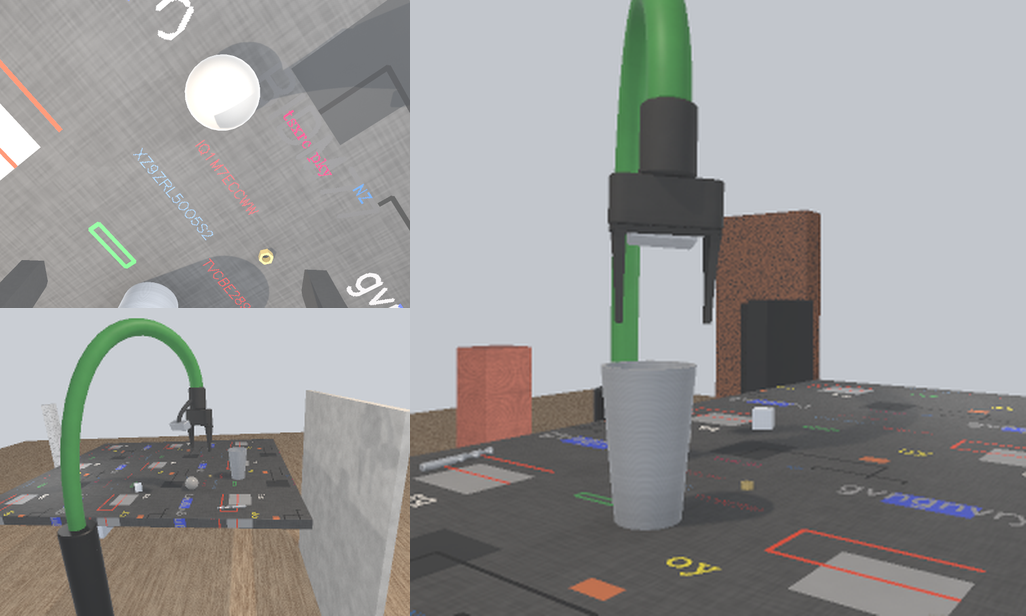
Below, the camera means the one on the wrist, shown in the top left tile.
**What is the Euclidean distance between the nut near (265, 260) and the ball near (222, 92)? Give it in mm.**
~141 mm

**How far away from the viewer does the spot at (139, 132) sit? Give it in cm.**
~21.4 cm

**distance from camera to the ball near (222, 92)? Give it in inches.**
~6.3 in

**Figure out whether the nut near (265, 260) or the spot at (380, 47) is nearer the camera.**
the spot at (380, 47)

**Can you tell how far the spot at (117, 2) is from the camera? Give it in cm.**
~18.9 cm

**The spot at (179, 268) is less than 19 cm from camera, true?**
no

